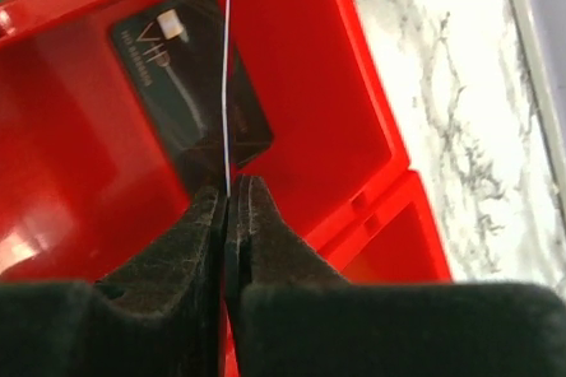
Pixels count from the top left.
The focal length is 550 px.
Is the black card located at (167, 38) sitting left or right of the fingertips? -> Left, I think.
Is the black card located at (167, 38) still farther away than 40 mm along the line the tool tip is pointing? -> Yes
